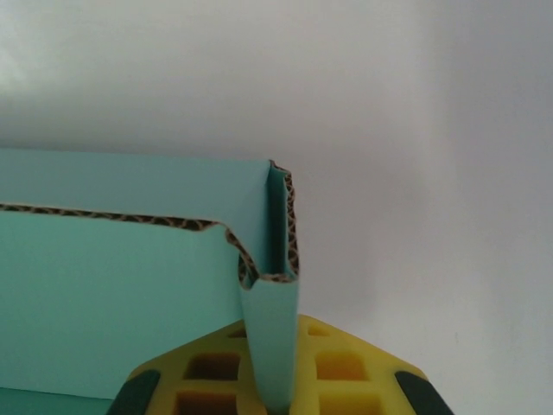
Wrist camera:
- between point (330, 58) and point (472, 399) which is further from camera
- The farther one is point (472, 399).
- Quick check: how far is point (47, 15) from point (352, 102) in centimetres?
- My estimate is 9.6 centimetres.
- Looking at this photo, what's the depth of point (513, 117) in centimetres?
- Roughly 12.9 centimetres from the viewpoint.
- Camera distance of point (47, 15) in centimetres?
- Roughly 9.5 centimetres from the viewpoint.
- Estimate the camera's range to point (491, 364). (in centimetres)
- That's 19.5 centimetres.
